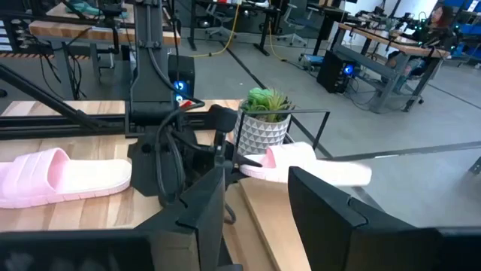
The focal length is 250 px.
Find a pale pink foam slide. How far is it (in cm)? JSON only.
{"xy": [43, 179], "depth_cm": 41.6}
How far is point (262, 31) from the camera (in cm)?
504.2
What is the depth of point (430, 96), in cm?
410.7
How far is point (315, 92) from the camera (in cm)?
352.8
